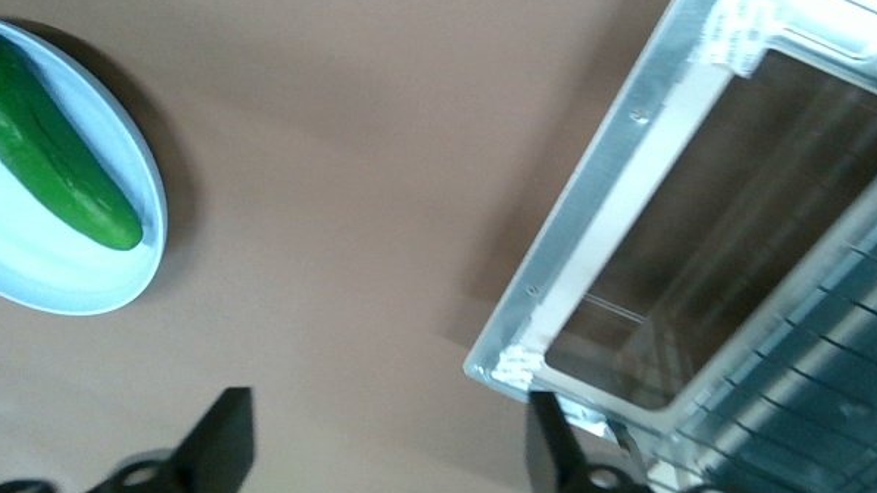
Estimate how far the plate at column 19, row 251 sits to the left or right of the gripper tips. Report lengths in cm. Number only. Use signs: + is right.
-31.5

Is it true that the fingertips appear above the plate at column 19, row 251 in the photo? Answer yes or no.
no

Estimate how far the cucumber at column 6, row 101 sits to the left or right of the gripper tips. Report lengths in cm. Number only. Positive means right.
-25.0

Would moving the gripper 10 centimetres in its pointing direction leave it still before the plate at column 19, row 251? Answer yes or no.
yes

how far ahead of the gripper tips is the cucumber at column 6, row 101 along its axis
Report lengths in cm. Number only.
19.6

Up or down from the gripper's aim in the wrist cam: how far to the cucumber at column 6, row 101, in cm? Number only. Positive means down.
-9.1

